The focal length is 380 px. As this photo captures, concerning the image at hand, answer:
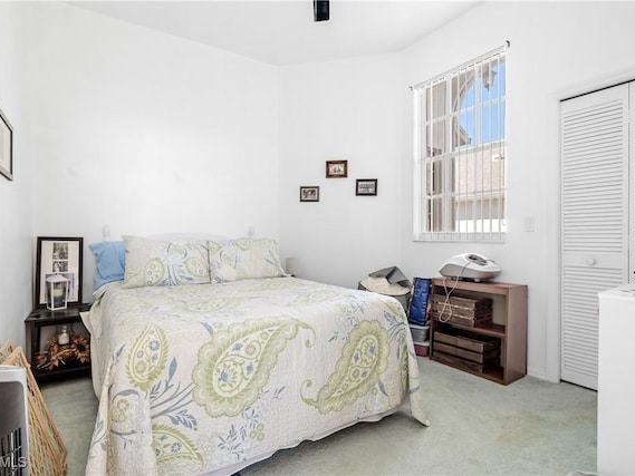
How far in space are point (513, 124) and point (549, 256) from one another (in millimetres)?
1028

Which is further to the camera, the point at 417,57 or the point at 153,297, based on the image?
the point at 417,57

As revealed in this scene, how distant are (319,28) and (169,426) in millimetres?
3372

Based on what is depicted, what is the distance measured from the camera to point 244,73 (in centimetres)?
402

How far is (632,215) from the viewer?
233 centimetres

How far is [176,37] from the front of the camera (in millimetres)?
3582

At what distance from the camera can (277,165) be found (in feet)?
14.0

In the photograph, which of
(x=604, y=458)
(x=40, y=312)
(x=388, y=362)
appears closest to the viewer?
(x=604, y=458)

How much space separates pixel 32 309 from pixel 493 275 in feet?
11.5

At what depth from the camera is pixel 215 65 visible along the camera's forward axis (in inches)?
151

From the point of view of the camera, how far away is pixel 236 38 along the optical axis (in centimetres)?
364

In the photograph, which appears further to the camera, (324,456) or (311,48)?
(311,48)

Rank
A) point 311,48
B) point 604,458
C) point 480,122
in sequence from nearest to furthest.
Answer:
point 604,458 < point 480,122 < point 311,48

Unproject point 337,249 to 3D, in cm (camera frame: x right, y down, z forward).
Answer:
(21, 12, 412)

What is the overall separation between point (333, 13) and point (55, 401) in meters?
3.51

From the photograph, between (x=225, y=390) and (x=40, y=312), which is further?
(x=40, y=312)

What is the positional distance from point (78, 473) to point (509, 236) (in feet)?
9.86

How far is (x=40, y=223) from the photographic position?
115 inches

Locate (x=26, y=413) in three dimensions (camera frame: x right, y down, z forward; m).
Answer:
(-0.66, 0.40, 0.85)

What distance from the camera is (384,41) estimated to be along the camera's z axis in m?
3.70

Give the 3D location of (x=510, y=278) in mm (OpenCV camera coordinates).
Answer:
(1469, 306, 2940)

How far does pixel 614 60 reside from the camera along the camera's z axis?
2345 millimetres

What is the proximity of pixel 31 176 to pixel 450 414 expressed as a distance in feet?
11.1
